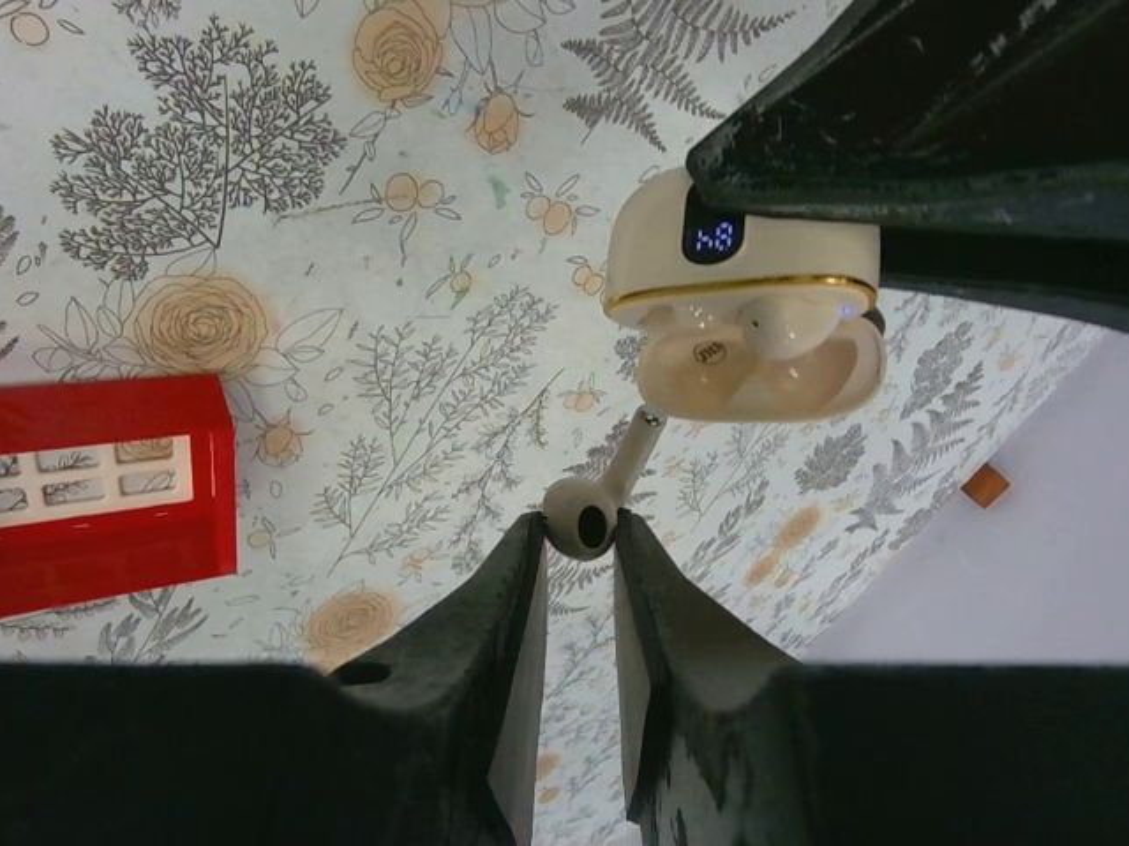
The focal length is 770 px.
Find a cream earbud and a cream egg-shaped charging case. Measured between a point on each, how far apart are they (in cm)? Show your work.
Cream earbud: at (787, 325), depth ≈ 13.4 cm
Cream egg-shaped charging case: at (745, 289), depth ≈ 13.4 cm
Difference across the image ≈ 1.0 cm
Depth difference = 13.4 − 13.4 = 0.0 cm
Total distance = √(difference across the image² + depth difference²) = √(1.0² + 0.0²) = 1.0 cm
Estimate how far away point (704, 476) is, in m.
0.439
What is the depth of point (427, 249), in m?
0.266
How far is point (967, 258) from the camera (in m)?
0.140
